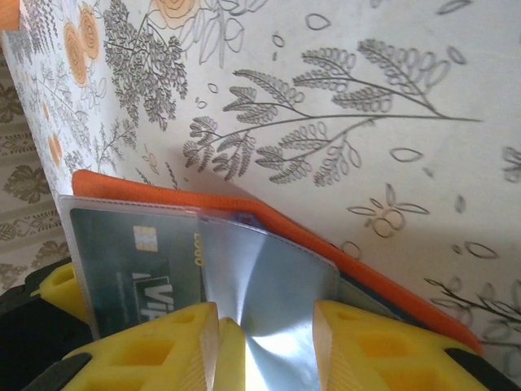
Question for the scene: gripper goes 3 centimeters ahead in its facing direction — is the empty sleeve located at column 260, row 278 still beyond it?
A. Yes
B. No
B.

